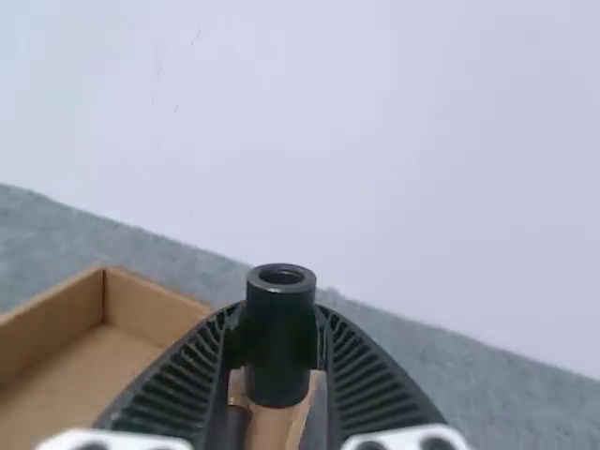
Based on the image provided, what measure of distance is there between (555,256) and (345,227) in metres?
0.185

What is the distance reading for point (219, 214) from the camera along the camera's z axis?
0.412 meters

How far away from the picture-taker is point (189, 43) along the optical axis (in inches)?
14.26

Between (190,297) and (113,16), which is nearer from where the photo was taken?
(190,297)

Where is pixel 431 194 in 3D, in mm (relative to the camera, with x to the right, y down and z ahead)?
(107, -27, 370)

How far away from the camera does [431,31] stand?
1.074 ft

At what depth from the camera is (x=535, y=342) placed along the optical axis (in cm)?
40.2

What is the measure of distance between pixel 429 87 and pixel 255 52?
0.147 meters

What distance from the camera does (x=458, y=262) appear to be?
0.388m

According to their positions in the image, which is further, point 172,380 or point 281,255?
point 281,255

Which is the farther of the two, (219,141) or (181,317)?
(219,141)

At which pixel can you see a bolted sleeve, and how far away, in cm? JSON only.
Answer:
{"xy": [279, 329], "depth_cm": 11.0}

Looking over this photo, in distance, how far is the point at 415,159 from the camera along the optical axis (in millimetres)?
362

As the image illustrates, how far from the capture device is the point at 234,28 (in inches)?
13.88

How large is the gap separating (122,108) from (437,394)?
14.41 inches

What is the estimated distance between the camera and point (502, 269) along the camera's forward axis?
384 millimetres

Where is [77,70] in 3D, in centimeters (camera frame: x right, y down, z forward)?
(-21.2, -14.1, 38.7)

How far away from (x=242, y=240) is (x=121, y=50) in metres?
0.201
